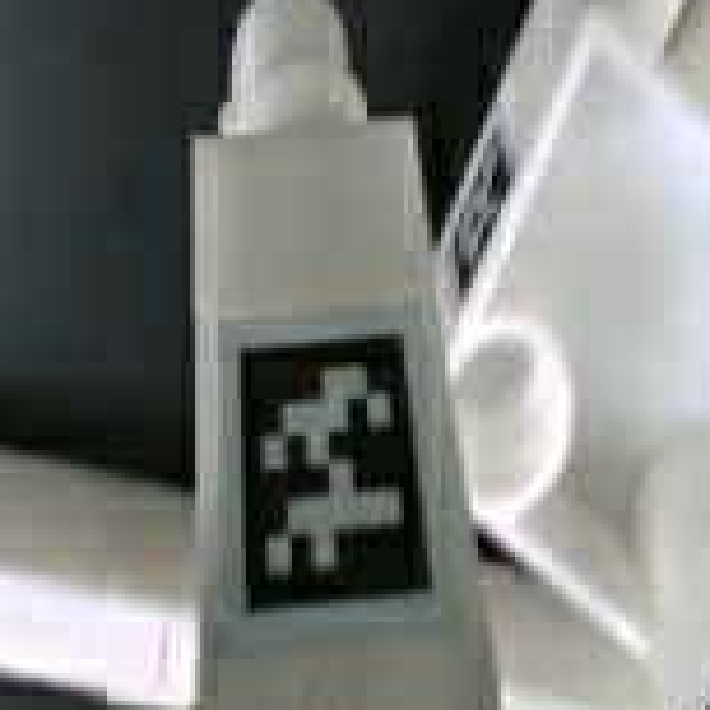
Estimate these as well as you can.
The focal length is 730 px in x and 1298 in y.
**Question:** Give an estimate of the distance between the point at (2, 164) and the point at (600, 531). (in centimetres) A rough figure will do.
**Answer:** 17 centimetres

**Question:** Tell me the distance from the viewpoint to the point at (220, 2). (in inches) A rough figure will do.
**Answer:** 7 inches

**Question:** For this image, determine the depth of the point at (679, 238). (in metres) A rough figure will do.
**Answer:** 0.19 metres

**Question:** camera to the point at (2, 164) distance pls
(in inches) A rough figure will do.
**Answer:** 7 inches

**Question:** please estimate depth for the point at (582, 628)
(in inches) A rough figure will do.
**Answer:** 8 inches

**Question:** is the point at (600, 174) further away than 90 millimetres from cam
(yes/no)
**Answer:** yes

